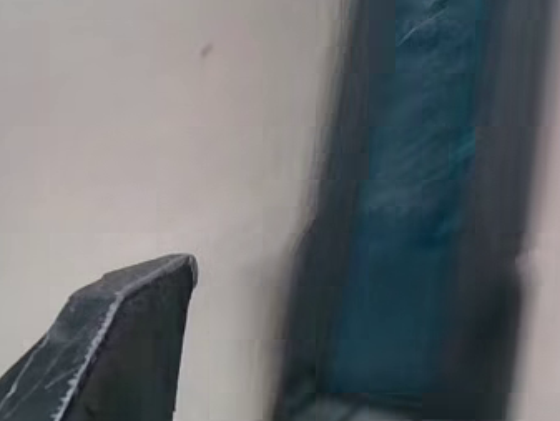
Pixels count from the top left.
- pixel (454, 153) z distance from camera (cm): 9
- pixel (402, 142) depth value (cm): 9
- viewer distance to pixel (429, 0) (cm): 9
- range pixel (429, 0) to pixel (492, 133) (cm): 2
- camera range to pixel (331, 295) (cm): 9
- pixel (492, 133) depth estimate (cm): 9
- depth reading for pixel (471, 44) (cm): 9
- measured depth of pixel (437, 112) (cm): 9
